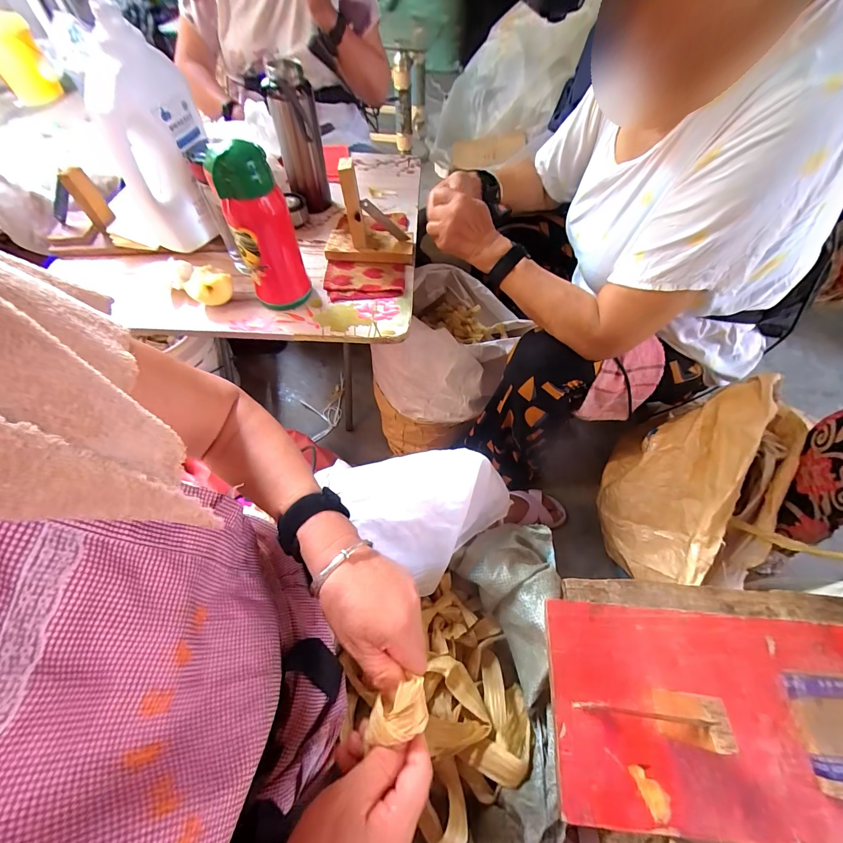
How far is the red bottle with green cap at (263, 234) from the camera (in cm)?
48.7
